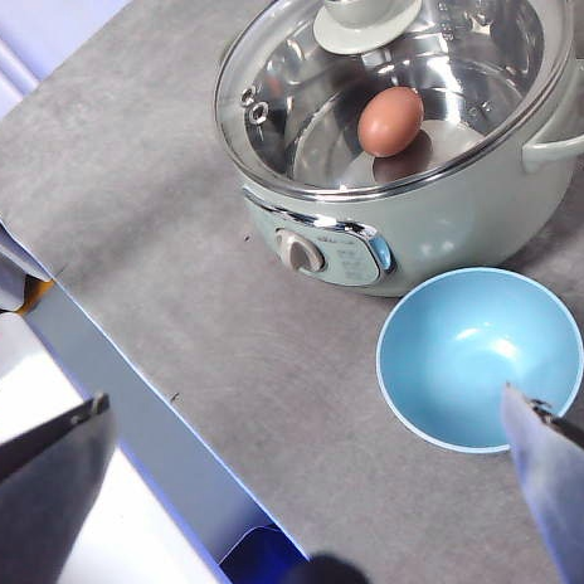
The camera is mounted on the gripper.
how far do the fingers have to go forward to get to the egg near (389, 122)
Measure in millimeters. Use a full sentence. The egg near (389, 122) lies ahead of the gripper tips, along the gripper axis, by 316mm.
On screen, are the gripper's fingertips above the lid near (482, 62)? No.
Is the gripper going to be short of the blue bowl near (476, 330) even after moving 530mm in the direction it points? No
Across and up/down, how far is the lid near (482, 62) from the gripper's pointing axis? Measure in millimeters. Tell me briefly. It's 128mm to the right and 84mm up.
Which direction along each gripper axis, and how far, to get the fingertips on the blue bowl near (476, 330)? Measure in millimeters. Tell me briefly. Move the gripper 113mm to the right, 90mm down and 244mm forward.
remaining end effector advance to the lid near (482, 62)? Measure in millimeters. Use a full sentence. Along the tool axis, the lid near (482, 62) sits beyond the tool tip by 353mm.
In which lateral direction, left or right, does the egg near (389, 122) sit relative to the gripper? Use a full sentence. To grasp the egg near (389, 122), the jaws have to slide right.
